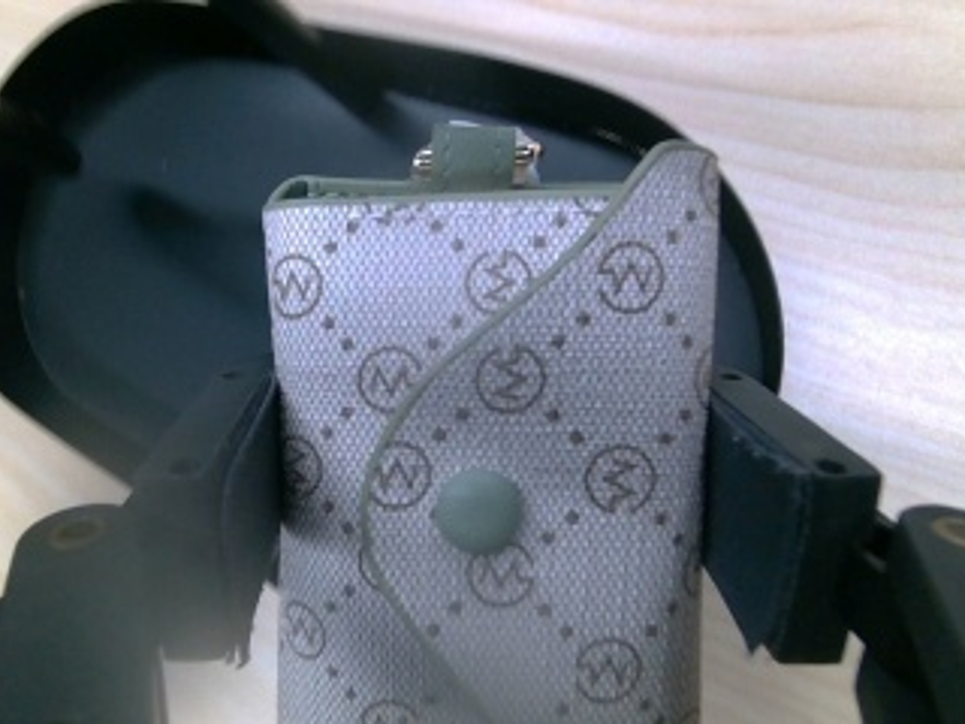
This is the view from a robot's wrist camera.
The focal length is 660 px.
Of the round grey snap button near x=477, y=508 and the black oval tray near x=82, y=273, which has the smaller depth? the round grey snap button
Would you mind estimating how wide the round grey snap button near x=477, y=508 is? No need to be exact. 10 mm
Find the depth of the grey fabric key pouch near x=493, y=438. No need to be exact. 79 mm
